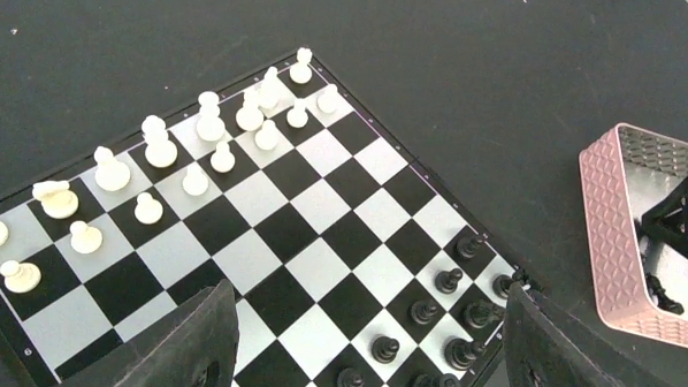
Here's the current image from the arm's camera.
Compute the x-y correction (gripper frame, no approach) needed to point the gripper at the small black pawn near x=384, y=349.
right: 0.007 m; down: 0.148 m
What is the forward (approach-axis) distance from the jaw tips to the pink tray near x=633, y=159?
0.328 m
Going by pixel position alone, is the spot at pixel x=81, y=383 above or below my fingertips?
below
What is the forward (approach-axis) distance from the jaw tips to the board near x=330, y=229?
0.187 m
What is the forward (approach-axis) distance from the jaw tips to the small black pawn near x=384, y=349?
0.121 m
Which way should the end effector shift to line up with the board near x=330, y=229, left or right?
left
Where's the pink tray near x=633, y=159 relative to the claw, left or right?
right
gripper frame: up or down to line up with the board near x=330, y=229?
down
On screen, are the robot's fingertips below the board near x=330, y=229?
yes
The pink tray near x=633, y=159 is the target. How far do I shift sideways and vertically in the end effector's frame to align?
right: 0.254 m; down: 0.120 m
